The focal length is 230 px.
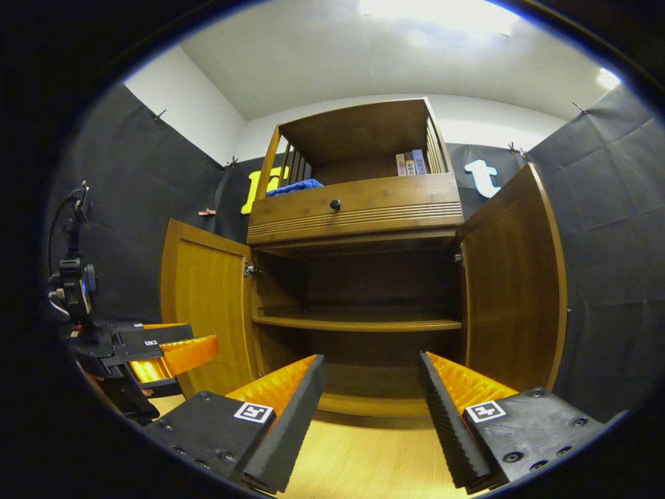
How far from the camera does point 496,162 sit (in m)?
0.950

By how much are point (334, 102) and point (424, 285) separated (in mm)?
2167

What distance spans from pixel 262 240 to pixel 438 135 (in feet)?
1.954

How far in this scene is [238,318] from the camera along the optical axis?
51.3cm

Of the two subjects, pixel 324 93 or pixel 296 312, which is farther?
pixel 324 93

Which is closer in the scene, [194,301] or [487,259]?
[487,259]

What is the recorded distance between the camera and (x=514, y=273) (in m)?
0.203

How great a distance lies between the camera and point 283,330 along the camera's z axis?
0.700 metres

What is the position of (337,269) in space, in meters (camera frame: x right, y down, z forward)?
(0.016, 0.085, 0.839)

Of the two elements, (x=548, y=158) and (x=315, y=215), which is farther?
(x=548, y=158)

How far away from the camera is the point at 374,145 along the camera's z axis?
87.2 cm

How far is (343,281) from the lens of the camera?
81.8 cm

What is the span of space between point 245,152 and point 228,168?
678 mm

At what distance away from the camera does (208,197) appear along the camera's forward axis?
3.754 feet

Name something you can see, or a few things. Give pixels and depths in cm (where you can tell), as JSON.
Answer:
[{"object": "round dark knob", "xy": [336, 204], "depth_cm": 50.3}, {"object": "folded blue cloth", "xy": [294, 187], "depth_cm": 64.0}, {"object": "pale wooden floor", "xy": [370, 457]}, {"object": "horizontal inner shelf", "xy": [355, 322]}]

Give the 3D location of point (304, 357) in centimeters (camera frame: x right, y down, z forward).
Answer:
(-13.0, 48.7, 79.9)

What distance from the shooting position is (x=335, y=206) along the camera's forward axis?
504 mm

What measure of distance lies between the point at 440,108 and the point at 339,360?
2.250 meters
